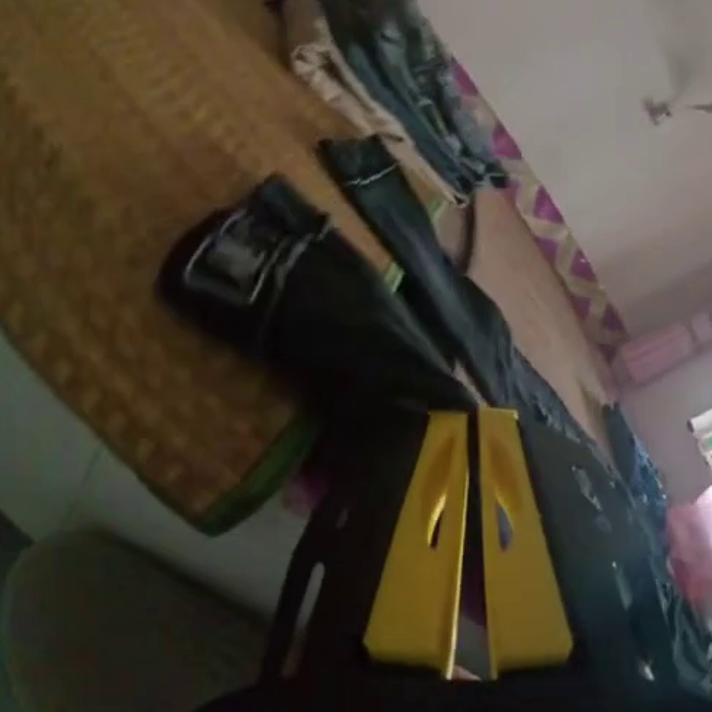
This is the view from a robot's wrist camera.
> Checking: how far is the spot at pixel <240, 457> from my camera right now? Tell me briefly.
The spot at pixel <240, 457> appears at a camera distance of 0.182 m.
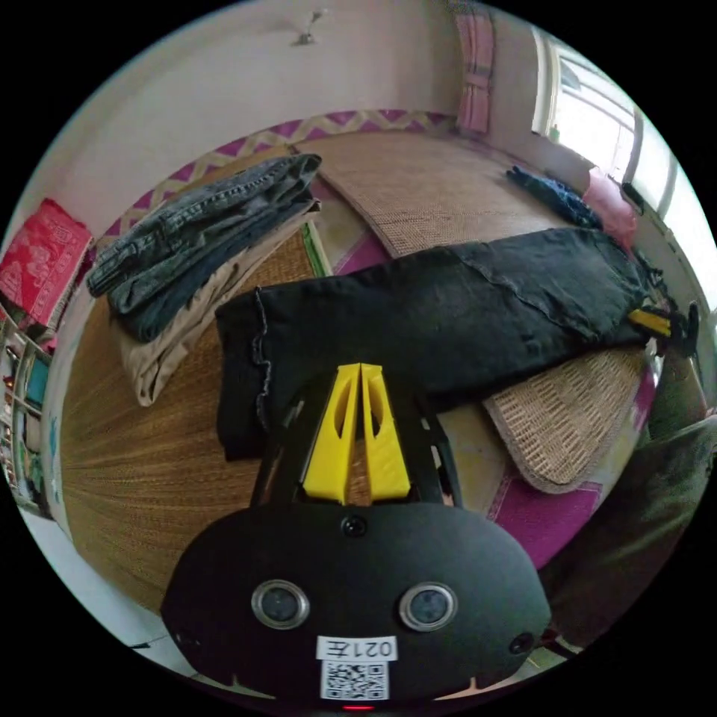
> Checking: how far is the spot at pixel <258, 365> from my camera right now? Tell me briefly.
The spot at pixel <258, 365> appears at a camera distance of 0.173 m.
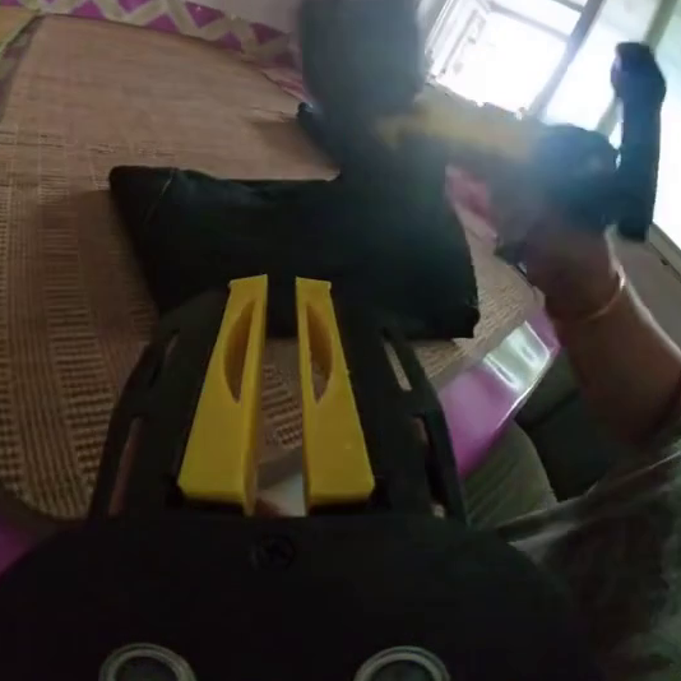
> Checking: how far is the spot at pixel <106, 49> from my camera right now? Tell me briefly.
The spot at pixel <106, 49> appears at a camera distance of 0.648 m.
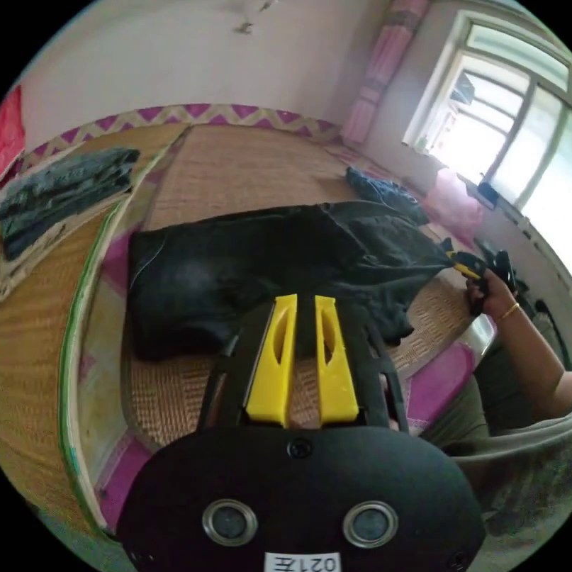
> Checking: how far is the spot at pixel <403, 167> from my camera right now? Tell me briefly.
The spot at pixel <403, 167> appears at a camera distance of 1.193 m.
